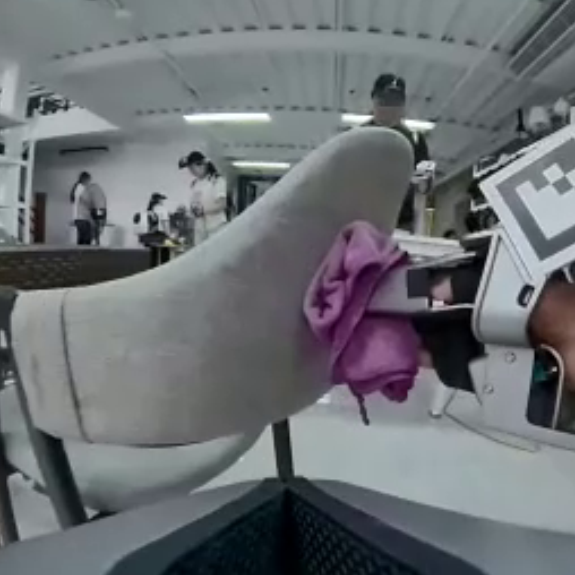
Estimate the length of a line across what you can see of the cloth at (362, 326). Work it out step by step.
Physical size ≈ 13.6 cm
Edge pixels: (347, 228), (373, 396)
Size in pixels = √((373 − 347)² + (396 − 228)²) = 170 px
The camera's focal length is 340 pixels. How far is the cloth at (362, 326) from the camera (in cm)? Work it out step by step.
Distance from the camera = focal length × physical size ÷ size in pixels = 340 × 13.6 ÷ 170 = 27.2 cm
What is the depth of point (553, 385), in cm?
15.4
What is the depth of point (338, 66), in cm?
352.7
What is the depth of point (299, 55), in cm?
334.1
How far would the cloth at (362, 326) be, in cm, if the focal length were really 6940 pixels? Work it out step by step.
Distance from the camera = focal length × physical size ÷ size in pixels = 6940 × 13.6 ÷ 170 = 555.2 cm
